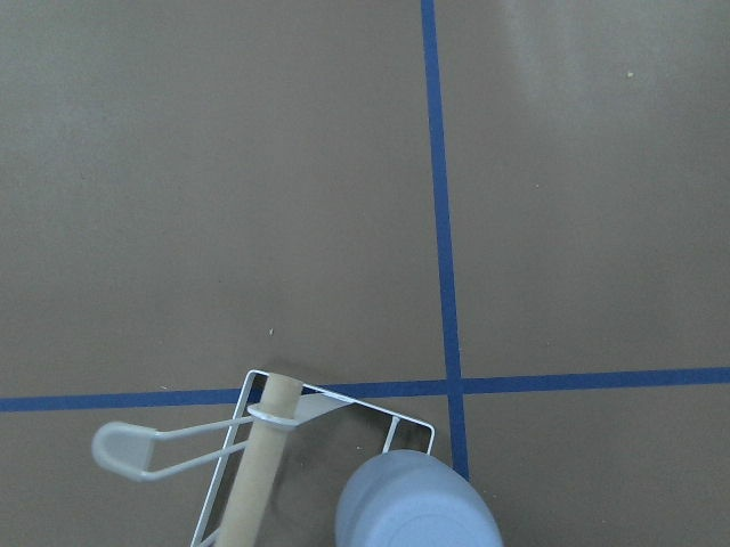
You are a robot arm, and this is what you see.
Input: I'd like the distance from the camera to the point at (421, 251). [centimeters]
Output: 37.6 centimeters.
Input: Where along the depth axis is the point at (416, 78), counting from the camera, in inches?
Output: It's roughly 15.8 inches from the lens.
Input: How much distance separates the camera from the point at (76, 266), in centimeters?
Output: I'd estimate 40.7 centimeters.
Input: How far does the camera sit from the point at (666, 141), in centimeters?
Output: About 36.9 centimeters.
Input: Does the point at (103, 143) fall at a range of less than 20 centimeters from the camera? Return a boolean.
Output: false
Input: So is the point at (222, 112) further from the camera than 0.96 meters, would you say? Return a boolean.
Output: false
